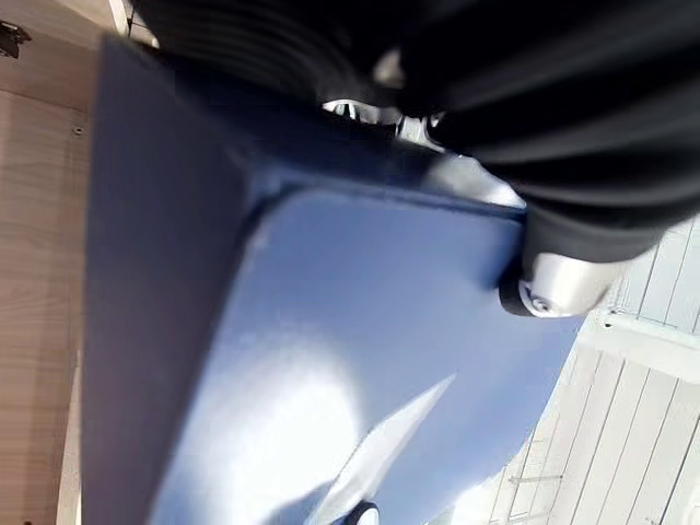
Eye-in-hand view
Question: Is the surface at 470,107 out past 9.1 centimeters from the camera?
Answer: No.

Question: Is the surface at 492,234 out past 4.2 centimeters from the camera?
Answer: Yes.

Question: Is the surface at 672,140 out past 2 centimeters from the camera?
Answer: Yes.

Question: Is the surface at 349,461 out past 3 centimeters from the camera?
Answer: Yes.

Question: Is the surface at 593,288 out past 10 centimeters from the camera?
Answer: No.

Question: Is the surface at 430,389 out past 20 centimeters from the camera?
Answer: No.

